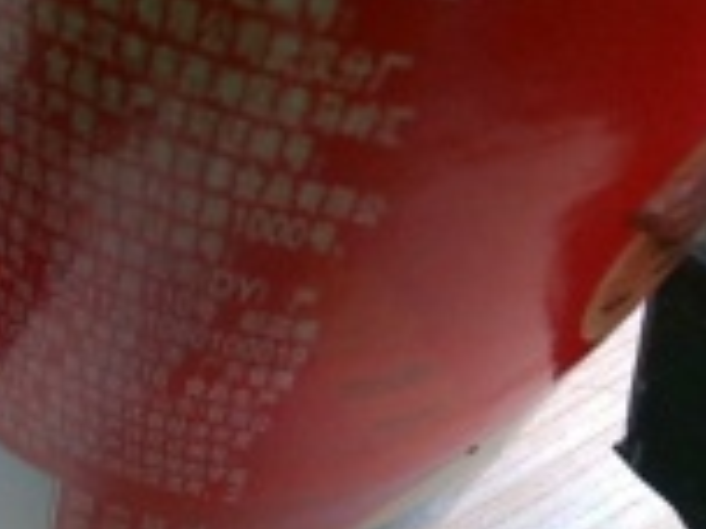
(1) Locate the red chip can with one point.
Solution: column 304, row 146
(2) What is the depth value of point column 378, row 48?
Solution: Around 39 mm.
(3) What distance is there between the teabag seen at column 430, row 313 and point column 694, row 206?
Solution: Not visible.
